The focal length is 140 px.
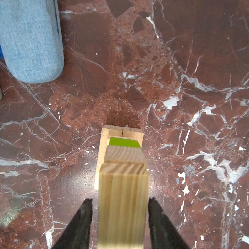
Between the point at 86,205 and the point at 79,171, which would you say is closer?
the point at 86,205

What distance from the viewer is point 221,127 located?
0.20 meters

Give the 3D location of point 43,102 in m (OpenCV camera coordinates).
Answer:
(-0.110, -0.028, 0.185)

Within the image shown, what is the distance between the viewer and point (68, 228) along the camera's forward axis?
6.7 cm

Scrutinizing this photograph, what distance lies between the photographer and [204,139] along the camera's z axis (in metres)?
0.20

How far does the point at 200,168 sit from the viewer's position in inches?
8.19

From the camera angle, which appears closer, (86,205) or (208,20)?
(86,205)

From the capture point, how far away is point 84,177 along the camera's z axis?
204 millimetres

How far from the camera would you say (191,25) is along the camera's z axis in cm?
17.9

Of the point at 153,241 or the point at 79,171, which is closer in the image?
the point at 153,241

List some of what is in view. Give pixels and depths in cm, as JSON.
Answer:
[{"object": "uppermost tan block", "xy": [123, 183], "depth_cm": 7.8}]

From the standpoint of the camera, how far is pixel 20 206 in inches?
8.14

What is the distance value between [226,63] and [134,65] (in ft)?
0.39

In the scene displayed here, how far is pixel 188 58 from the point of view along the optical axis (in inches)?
7.27

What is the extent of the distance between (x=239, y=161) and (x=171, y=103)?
127 mm

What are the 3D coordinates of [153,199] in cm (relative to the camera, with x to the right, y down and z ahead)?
(1.9, 4.5, 9.2)

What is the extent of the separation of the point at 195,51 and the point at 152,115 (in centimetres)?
9.3

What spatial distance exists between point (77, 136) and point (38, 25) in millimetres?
124
